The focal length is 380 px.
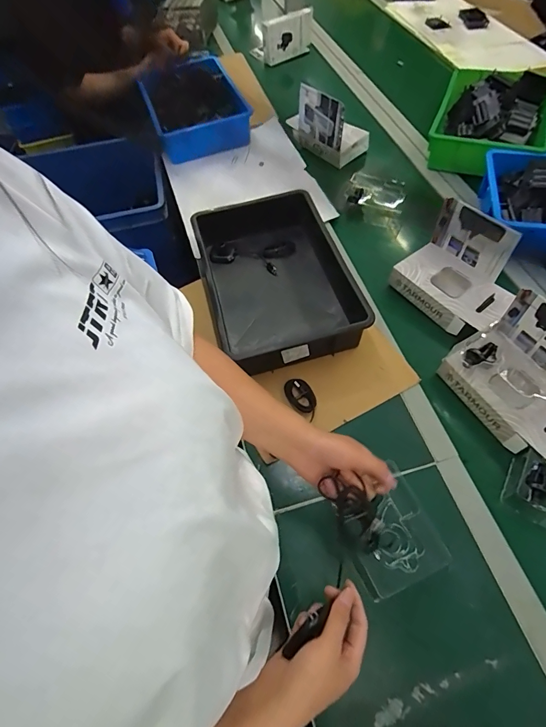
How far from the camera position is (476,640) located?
1.672ft

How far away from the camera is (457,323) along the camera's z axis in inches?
29.41

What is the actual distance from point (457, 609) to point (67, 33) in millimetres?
1862

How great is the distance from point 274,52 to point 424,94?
609mm

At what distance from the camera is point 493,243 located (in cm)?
72.3

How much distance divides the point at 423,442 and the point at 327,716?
0.398 metres

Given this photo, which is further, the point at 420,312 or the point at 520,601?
the point at 420,312

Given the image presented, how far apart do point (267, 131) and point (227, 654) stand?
1268 mm

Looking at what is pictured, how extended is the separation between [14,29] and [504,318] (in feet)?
5.392

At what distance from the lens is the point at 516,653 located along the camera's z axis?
0.500 meters

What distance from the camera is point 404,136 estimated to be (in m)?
1.140

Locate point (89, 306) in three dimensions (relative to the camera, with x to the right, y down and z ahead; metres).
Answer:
(-0.117, -0.036, 0.243)

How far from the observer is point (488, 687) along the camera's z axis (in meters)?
0.484

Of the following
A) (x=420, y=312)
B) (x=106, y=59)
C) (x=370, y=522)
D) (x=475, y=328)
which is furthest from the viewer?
(x=106, y=59)

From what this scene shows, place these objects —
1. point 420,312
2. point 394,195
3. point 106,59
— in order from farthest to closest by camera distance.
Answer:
point 106,59
point 394,195
point 420,312

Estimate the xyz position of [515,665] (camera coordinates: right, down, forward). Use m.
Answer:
(0.313, 0.389, 0.494)

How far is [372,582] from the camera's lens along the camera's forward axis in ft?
1.698

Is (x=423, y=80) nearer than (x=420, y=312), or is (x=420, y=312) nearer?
(x=420, y=312)

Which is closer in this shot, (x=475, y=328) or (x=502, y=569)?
(x=502, y=569)

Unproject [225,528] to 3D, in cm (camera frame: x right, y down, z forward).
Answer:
(-3.2, 11.1, 25.7)

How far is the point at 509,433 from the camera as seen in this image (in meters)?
0.625

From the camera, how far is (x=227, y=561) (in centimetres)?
26.1

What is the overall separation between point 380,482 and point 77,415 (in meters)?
0.347
